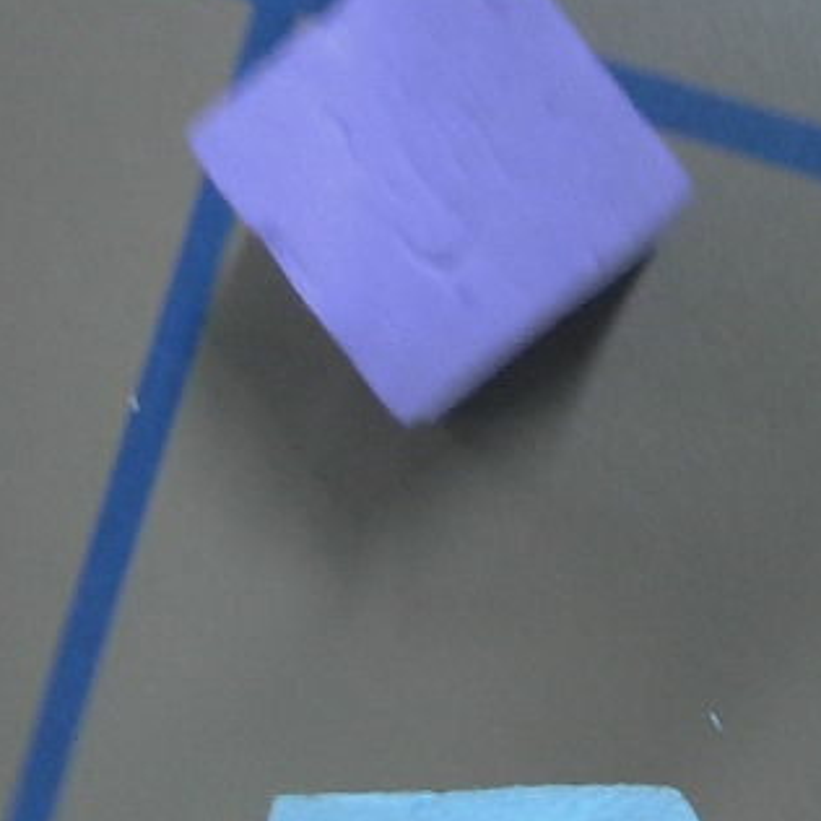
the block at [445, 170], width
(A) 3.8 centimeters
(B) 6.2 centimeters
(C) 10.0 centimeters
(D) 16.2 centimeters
B
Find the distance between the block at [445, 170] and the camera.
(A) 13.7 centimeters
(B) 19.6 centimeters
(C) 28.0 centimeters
B
